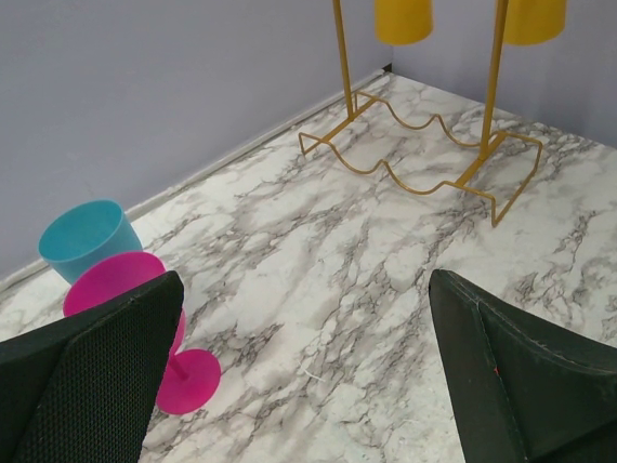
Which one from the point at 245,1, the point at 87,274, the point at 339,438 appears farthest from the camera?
the point at 245,1

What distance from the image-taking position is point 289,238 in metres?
0.60

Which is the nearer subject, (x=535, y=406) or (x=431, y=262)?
(x=535, y=406)

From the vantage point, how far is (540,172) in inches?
24.10

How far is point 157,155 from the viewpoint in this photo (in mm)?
699

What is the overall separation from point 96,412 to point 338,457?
347mm

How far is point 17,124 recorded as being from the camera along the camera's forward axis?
0.56 meters

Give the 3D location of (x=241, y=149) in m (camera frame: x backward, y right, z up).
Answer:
(-0.778, -0.121, 0.149)

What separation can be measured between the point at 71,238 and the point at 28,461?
0.42 m

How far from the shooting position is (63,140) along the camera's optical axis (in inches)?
23.56

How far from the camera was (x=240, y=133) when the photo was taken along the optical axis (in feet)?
2.57

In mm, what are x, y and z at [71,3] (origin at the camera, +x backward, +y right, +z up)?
(-529, -292, 282)

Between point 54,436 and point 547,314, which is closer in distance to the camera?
point 54,436

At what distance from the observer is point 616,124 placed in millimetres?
647

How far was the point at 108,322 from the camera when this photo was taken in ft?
0.33

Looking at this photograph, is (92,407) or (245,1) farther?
(245,1)

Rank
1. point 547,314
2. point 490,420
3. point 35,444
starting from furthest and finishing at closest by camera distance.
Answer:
1. point 547,314
2. point 490,420
3. point 35,444

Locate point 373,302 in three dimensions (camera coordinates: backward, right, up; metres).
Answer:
(-0.500, 0.078, -0.084)

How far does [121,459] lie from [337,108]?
0.79 metres

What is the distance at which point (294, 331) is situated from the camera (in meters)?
0.49

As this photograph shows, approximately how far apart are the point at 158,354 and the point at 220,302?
41.7 centimetres

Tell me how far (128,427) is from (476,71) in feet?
2.81

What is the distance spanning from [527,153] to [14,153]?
0.74m
